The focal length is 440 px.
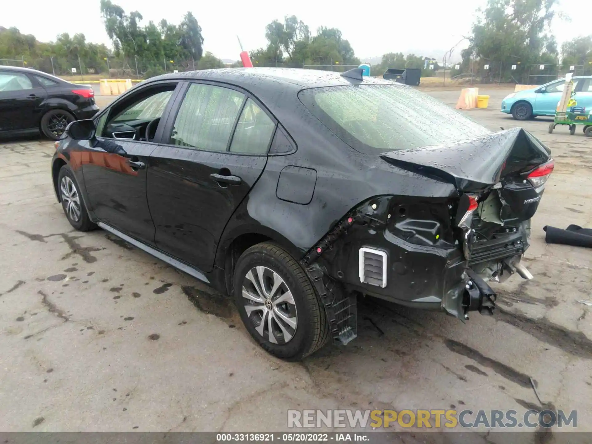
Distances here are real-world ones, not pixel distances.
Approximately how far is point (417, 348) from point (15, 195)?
607cm

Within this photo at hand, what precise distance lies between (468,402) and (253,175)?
181cm

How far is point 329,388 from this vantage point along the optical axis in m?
2.61

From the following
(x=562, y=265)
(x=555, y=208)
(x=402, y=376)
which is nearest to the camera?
(x=402, y=376)

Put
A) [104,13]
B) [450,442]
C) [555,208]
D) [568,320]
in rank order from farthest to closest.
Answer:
[104,13] → [555,208] → [568,320] → [450,442]

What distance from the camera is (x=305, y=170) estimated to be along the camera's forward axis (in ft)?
8.16

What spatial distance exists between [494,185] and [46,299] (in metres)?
3.40

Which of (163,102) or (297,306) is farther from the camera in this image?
(163,102)

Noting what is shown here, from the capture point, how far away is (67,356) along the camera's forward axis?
2.87 meters

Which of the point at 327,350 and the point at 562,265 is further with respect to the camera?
the point at 562,265

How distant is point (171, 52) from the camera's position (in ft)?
187

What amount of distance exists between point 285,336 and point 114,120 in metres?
2.76

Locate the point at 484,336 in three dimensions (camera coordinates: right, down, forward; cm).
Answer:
(133, 81, 311)

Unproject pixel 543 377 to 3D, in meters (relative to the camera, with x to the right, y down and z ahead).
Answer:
(1.51, 0.95, 2.70)

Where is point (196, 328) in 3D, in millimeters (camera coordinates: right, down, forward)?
(-719, 768, 3188)

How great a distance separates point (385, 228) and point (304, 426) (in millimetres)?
1137

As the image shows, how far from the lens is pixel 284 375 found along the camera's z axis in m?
2.71

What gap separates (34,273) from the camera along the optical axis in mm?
4020

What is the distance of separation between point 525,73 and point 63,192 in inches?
1821

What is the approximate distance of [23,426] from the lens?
7.63 ft

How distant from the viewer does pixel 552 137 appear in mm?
11773

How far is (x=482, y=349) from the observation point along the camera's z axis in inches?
117

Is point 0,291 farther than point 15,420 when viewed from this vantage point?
Yes
